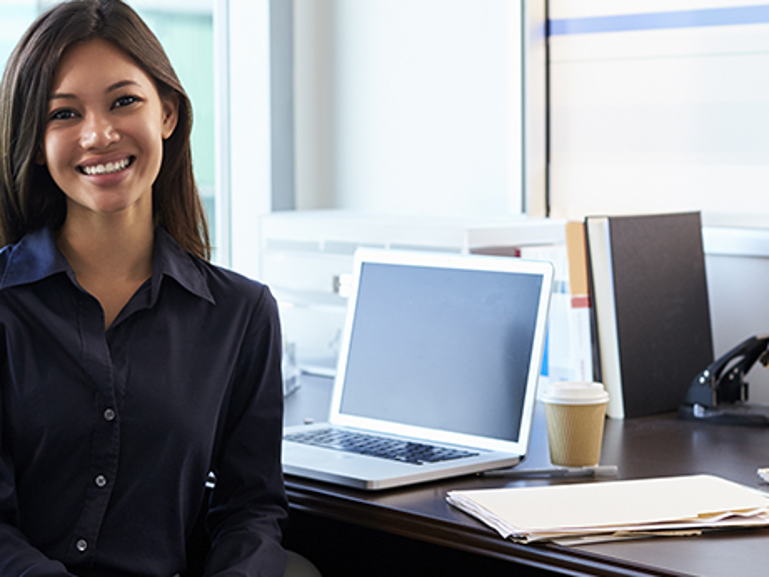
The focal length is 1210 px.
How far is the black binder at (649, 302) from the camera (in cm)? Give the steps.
Opposite edges: (644, 214), (659, 414)
Actual size across the view ≈ 28.6 cm
Size in the image = sqrt((659 - 644)^2 + (414 - 214)^2) = 201 px
Distance = focal length * actual size / size in the image = 1210 * 28.6 / 201 = 172.2 cm
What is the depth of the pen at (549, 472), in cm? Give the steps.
Opposite edges: (480, 474), (617, 470)
Actual size across the view ≈ 15.7 cm
Size in the image = sqrt((617 - 480)^2 + (474 - 470)^2) = 137 px
Distance = focal length * actual size / size in the image = 1210 * 15.7 / 137 = 138.7 cm
